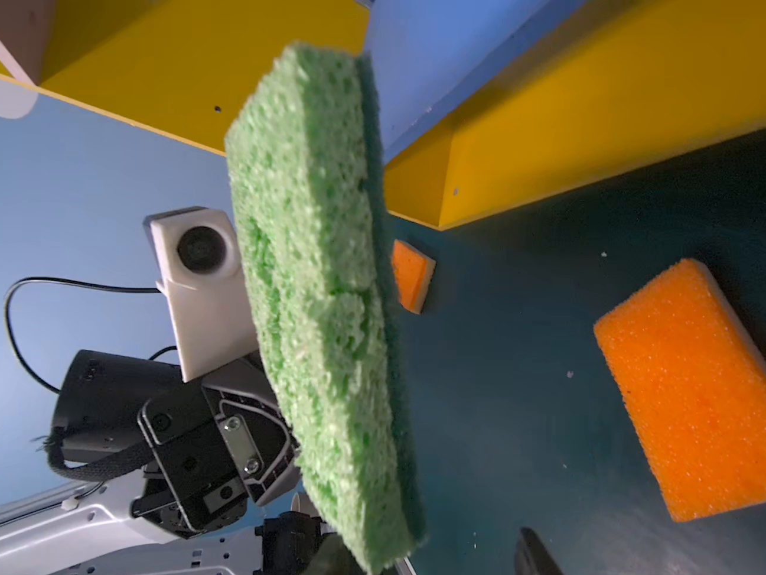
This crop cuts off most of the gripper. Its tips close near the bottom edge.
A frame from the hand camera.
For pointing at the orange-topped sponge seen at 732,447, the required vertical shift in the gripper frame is down.
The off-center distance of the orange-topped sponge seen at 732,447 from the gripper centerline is 14.8 centimeters right.
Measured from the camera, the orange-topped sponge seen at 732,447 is 18.7 centimeters away.
